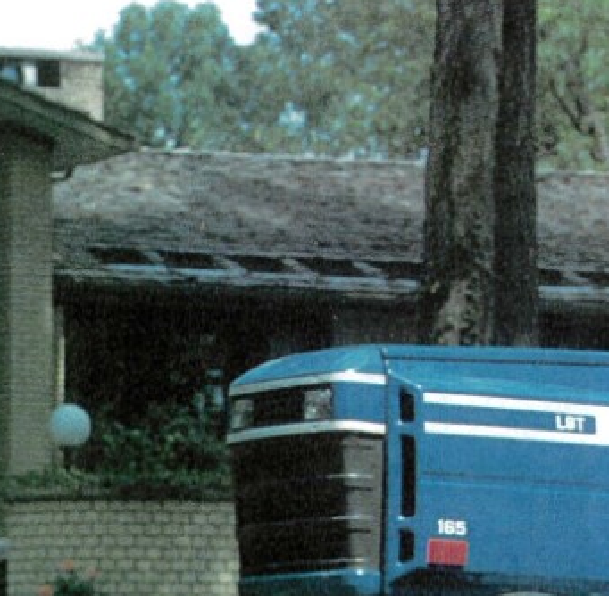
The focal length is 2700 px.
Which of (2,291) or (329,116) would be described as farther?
(329,116)

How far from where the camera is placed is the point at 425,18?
34.7 meters

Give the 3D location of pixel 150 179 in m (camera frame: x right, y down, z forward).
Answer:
(-1.43, -1.11, 25.30)

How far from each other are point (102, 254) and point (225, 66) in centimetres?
1615

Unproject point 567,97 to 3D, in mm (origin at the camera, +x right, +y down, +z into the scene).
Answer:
(3533, -2706, 36313)

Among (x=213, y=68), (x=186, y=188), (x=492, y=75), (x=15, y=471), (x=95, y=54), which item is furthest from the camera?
(x=213, y=68)

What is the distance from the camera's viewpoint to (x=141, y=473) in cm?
1811

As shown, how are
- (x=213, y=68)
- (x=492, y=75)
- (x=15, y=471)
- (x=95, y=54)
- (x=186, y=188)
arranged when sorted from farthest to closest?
1. (x=213, y=68)
2. (x=95, y=54)
3. (x=186, y=188)
4. (x=15, y=471)
5. (x=492, y=75)

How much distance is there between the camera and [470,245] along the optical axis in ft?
42.9

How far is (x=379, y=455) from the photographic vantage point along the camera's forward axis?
6.02m

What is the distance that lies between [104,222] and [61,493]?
6.40 metres

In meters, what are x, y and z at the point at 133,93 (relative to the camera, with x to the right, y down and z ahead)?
(-2.51, -2.99, 39.80)

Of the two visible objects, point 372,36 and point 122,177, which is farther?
point 372,36

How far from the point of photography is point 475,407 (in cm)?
603

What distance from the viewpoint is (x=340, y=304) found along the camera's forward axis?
22.9m

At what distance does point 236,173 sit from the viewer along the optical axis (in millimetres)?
25968

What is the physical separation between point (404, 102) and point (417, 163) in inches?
336

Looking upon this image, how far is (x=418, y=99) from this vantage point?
3563cm

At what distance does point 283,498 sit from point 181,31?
110 ft

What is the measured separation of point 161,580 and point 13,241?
4.97 meters

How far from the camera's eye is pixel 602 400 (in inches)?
240

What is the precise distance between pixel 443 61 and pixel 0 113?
8.50 m

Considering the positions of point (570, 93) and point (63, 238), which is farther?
point (570, 93)
